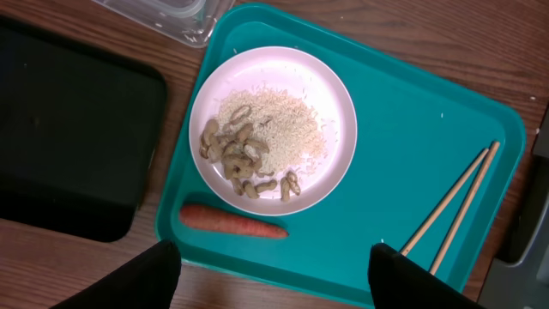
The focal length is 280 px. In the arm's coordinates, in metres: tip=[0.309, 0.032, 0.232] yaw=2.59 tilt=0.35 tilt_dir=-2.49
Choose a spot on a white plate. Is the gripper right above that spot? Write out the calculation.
White plate: pixel (277, 68)
Going straight down, the gripper lands at: (248, 161)
Offset right in the picture ≈ 0.032 m
Offset up in the picture ≈ 0.102 m
Picture right, in the arm's axes = (cos(yaw), sin(yaw)) = (cos(2.59), sin(2.59)) = (-0.852, 0.524)
Picture up, in the arm's axes = (-sin(yaw), cos(yaw)) = (-0.524, -0.852)
Move = offset right × picture right + offset up × picture up = 0.032 × (-0.852, 0.524) + 0.102 × (-0.524, -0.852) = (-0.081, -0.070) m
New position = tip + move = (0.309, 0.032) + (-0.081, -0.070) = (0.228, -0.038) m
Distance to move = √((-0.081)² + (-0.070)²) = 0.107 m
Lined up (within 0.02 m)? 0.107 ≥ 0.02, so no
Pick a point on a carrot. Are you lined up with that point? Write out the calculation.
Carrot: pixel (201, 217)
Going straight down, the gripper lands at: (248, 161)
Offset right in the picture ≈ -0.052 m
Offset up in the picture ≈ -0.062 m
Picture right, in the arm's axes = (cos(yaw), sin(yaw)) = (cos(2.59), sin(2.59)) = (-0.852, 0.524)
Picture up, in the arm's axes = (-sin(yaw), cos(yaw)) = (-0.524, -0.852)
Move = offset right × picture right + offset up × picture up = -0.052 × (-0.852, 0.524) + (-0.062) × (-0.524, -0.852) = (0.077, 0.026) m
New position = tip + move = (0.309, 0.032) + (0.077, 0.026) = (0.386, 0.058) m
Distance to move = √(0.077² + 0.026²) = 0.081 m
Lined up (within 0.02 m)? 0.081 ≥ 0.02, so no
